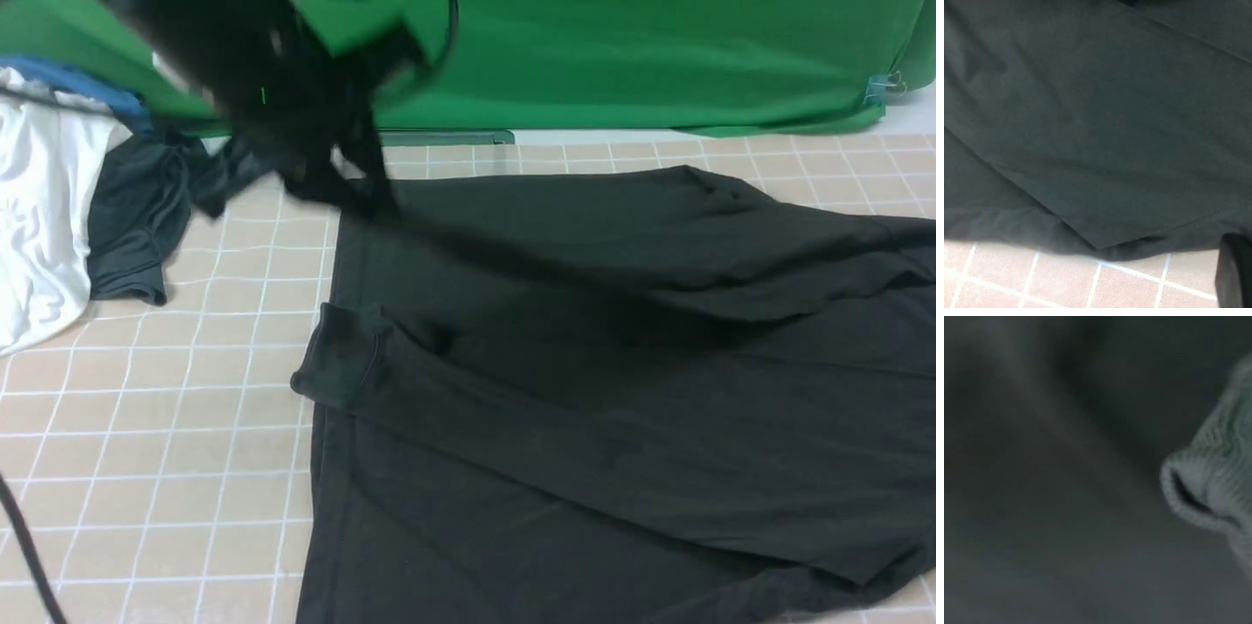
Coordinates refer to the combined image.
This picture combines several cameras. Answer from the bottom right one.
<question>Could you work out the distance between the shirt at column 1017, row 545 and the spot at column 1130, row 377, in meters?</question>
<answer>The distance from the shirt at column 1017, row 545 to the spot at column 1130, row 377 is 0.092 m.</answer>
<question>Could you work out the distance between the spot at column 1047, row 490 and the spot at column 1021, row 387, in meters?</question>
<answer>The distance from the spot at column 1047, row 490 to the spot at column 1021, row 387 is 0.049 m.</answer>
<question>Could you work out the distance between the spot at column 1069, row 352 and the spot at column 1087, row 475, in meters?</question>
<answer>The distance from the spot at column 1069, row 352 to the spot at column 1087, row 475 is 0.056 m.</answer>
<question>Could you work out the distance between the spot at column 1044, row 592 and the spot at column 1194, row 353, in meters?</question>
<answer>The distance from the spot at column 1044, row 592 to the spot at column 1194, row 353 is 0.132 m.</answer>
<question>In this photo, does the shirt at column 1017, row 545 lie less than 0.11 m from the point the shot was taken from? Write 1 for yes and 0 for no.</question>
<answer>0</answer>
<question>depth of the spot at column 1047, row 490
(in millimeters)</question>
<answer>The camera sees the spot at column 1047, row 490 at a depth of 283 mm.</answer>
